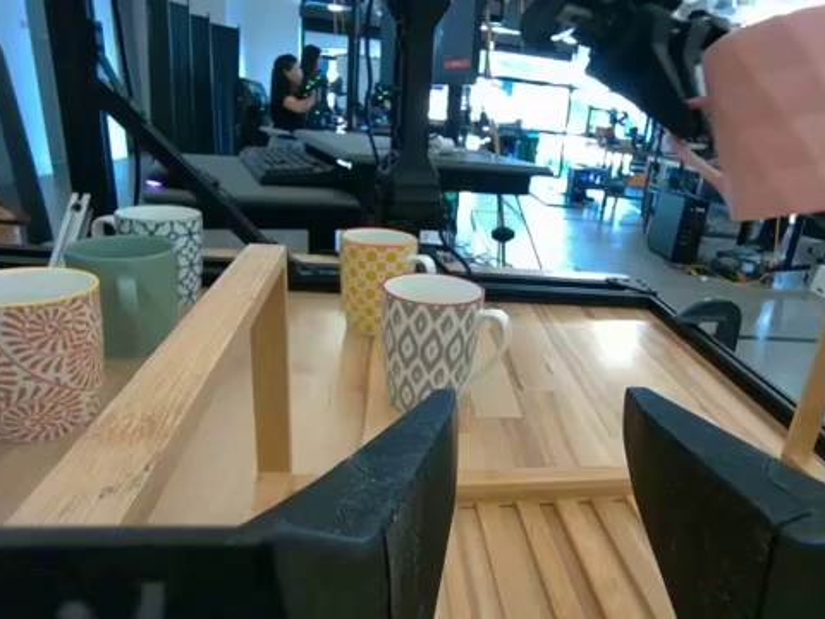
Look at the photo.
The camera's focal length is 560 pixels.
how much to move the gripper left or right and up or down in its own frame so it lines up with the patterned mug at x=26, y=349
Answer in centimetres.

You'd move 31.0 cm to the left and 9.0 cm down.

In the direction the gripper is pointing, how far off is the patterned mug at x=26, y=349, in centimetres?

Around 22.7 cm to go.

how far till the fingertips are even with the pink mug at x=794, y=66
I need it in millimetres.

221 mm from the fingertips.

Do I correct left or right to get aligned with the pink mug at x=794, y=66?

I'm going with right.

